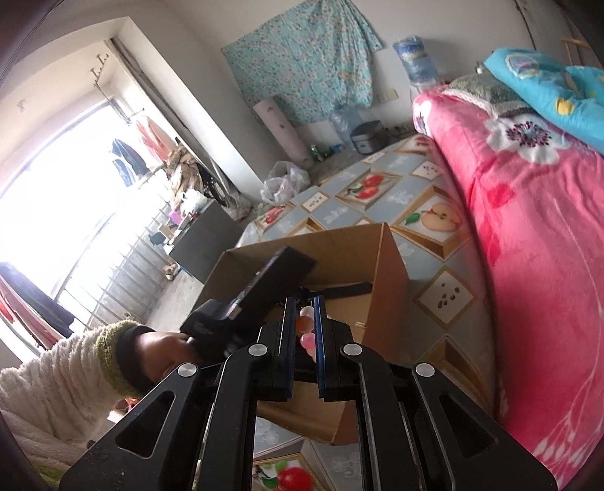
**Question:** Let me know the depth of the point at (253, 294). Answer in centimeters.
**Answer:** roughly 16.6 centimeters

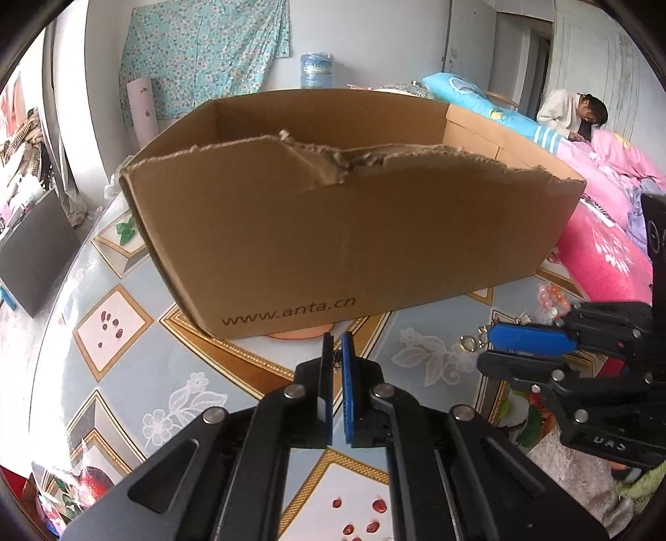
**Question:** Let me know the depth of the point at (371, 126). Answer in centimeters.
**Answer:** roughly 26.9 centimeters

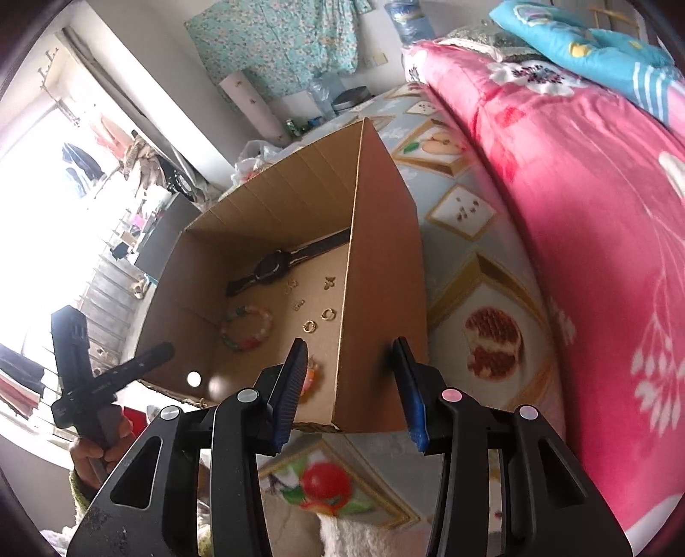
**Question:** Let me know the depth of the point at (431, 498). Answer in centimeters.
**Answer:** roughly 14.1 centimeters

